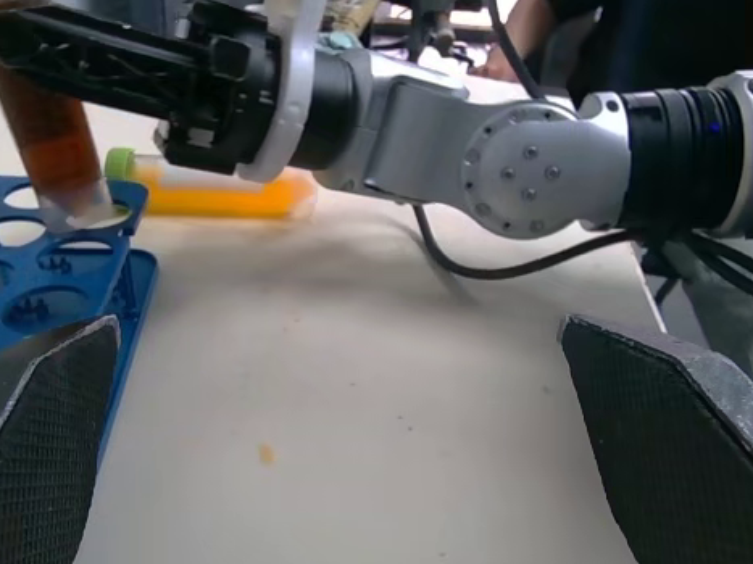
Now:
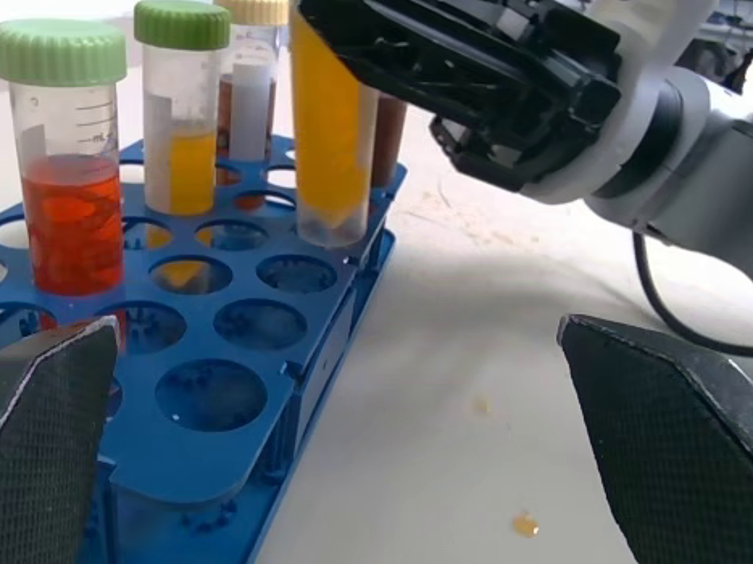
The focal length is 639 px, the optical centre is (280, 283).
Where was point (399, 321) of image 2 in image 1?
[169, 367]
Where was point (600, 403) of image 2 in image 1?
on the gripper
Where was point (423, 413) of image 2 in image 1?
[202, 483]
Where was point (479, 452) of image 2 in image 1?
[267, 516]
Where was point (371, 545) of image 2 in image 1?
out of view
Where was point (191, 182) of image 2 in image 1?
out of view
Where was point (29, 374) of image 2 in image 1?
on the gripper
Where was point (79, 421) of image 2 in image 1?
on the gripper
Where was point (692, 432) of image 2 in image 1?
on the gripper
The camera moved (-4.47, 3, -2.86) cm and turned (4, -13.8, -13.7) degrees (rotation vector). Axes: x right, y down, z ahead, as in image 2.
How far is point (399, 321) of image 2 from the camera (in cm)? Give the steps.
In image 1: (169, 367)
Lens distortion: small
Corrected for the turn = (169, 367) rotated by (-4, 13.8, 13.7) degrees = (300, 401)
Disparity in x = 300 − 399 = -99 px
Pixels from centre = 300 − 280 = 20 px
Depth = (focal length × move right − pixels from centre × move ahead) / disparity = (639 × (-4.47) − 20 × (-2.86)) / (-99) = (-2856.33 − (-57.2)) / (-99) = -2799.13 / (-99) = 28.3 cm
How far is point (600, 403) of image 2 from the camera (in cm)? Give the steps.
In image 1: it moves with the camera, so can't triangulate
Estimated depth ≈ 8.9 cm
